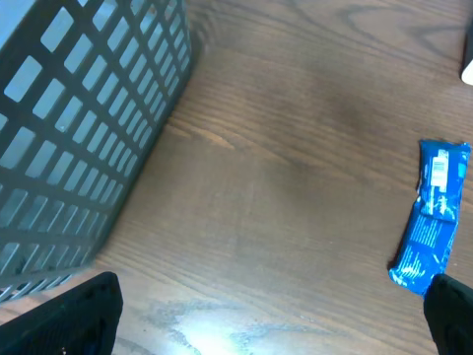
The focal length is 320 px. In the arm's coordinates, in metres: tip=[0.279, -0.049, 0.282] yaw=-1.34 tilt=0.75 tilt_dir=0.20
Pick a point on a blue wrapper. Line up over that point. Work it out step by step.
Blue wrapper: pixel (434, 220)
Where the gripper would land: (260, 277)
Offset right in the image: about 0.202 m
Offset up in the image: about 0.067 m
Image right, in the arm's axes = (cos(yaw), sin(yaw)) = (cos(-1.34), sin(-1.34)) = (0.229, -0.973)
Image up, in the arm's axes = (-sin(yaw), cos(yaw)) = (0.973, 0.229)
Move = offset right * image right + offset up * image up = 0.202 * (0.229, -0.973) + 0.067 * (0.973, 0.229) = (0.111, -0.181) m
Target = tip + move = (0.279, -0.049) + (0.111, -0.181) = (0.390, -0.230) m
Length of the move = sqrt(0.111^2 + (-0.181)^2) = 0.212 m
Lined up already (within 0.02 m)? 0.212 >= 0.02, so no
